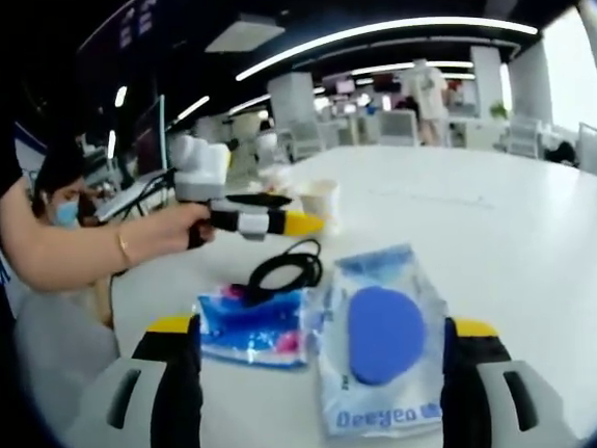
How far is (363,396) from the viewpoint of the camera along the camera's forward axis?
0.418 ft

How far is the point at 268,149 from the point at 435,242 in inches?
12.36

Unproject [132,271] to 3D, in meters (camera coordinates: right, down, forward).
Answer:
(-0.398, 0.113, 0.404)

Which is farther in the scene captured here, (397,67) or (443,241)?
(397,67)

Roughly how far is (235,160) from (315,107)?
94.49 inches

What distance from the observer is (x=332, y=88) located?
307.3 cm

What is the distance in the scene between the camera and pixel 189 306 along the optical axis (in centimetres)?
27.7

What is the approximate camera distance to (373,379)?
13.6 cm

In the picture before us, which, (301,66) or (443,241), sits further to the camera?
(301,66)

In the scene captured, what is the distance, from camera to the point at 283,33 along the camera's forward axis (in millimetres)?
2861

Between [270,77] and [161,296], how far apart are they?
19.709ft

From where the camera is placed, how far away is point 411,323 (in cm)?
16.9

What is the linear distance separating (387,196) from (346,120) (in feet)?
11.282

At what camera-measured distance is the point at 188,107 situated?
450.2cm

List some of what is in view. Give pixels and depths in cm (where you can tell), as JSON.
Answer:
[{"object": "blue-and-pink packet", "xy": [251, 327], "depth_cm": 21.4}, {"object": "cable", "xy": [282, 269]}, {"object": "cup", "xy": [318, 202], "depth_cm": 32.8}, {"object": "blue wipes packet", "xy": [381, 342], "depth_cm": 16.4}, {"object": "seated person", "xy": [64, 213]}]

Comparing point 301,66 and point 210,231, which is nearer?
point 210,231

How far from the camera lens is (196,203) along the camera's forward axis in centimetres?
23.7

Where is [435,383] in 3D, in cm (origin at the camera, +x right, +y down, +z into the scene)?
(10.2, 12.5, 11.2)
